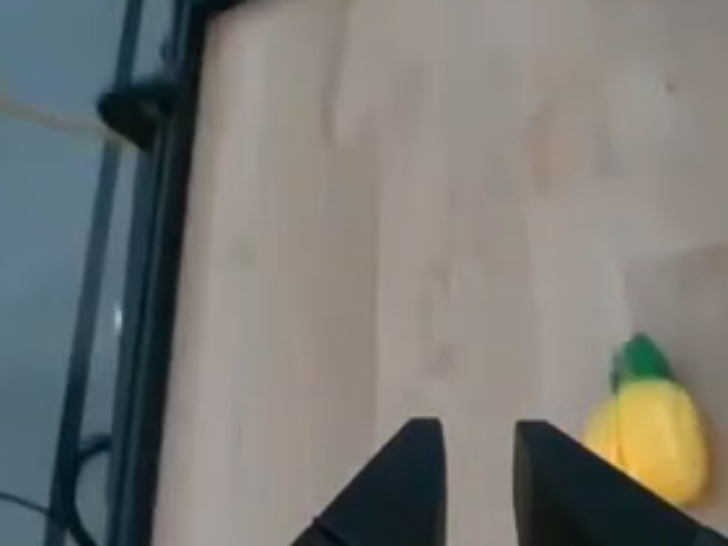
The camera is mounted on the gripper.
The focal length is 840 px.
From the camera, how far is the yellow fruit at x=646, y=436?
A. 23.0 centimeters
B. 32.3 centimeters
B
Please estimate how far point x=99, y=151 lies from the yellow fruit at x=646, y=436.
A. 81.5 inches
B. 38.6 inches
A
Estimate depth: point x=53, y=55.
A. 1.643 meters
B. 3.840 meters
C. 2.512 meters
C
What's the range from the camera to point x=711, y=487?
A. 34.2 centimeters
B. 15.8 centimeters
A
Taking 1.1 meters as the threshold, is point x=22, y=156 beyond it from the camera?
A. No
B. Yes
B
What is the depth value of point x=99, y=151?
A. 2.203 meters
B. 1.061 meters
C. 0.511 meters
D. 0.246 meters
A
